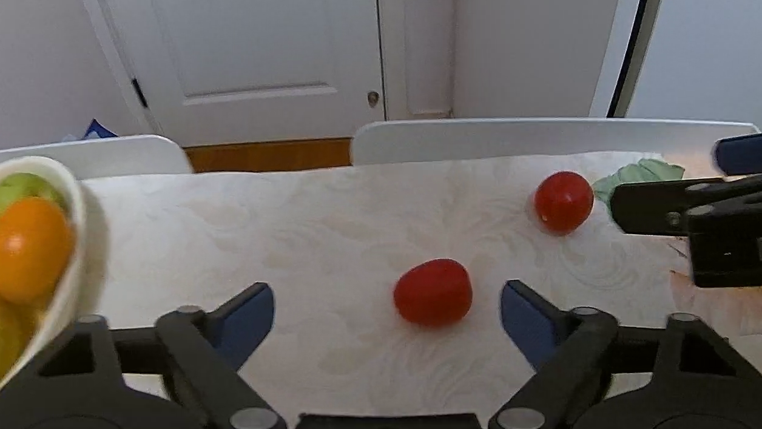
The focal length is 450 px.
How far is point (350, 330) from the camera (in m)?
0.20
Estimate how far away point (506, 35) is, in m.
0.59
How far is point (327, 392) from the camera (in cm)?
18.3
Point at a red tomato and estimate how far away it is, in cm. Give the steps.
Position in the image: (432, 293)
Edges: (396, 307), (470, 282)
Size in pixels = √((470 - 396)² + (307 - 282)²) = 78 px
Real size ≈ 3.5 cm
Distance from the camera = focal length × real size / size in pixels = 450 × 3.5 / 78 = 20.2 cm
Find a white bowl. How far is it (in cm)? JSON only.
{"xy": [48, 168], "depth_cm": 24.2}
